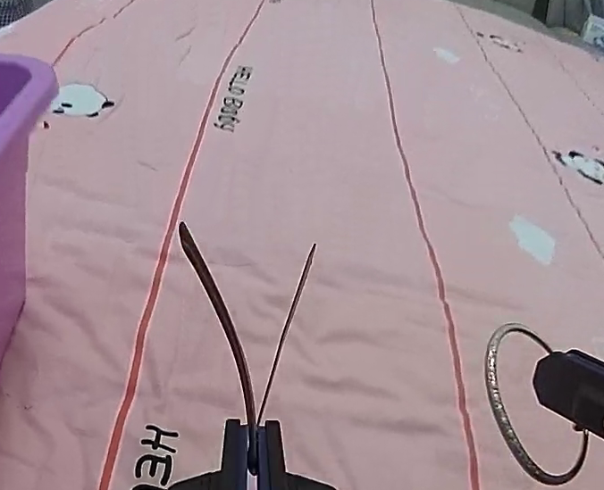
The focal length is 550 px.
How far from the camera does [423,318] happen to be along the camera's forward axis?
0.46 metres

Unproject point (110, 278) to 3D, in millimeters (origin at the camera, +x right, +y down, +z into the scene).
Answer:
(-153, 26, 419)

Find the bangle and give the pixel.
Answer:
(507, 405)

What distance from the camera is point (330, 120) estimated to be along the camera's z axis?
27.92 inches

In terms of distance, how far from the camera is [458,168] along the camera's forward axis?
685 millimetres

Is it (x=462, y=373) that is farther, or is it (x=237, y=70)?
(x=237, y=70)

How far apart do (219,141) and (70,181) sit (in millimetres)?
181

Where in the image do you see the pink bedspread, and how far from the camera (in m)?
[340,167], 0.620 m

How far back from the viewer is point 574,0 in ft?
5.64

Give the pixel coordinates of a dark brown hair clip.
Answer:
(225,327)

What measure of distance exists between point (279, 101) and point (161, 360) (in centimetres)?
44.7

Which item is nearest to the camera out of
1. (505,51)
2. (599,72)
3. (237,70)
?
(237,70)

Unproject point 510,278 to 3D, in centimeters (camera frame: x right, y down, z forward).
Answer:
(21.4, 3.0, 53.1)

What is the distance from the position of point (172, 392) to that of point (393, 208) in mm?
322

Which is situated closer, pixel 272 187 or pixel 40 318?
pixel 40 318

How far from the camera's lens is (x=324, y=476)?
1.086 feet

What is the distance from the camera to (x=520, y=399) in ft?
1.35

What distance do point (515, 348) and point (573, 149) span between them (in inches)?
20.91

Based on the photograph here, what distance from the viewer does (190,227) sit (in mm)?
487

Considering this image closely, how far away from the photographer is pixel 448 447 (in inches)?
14.40
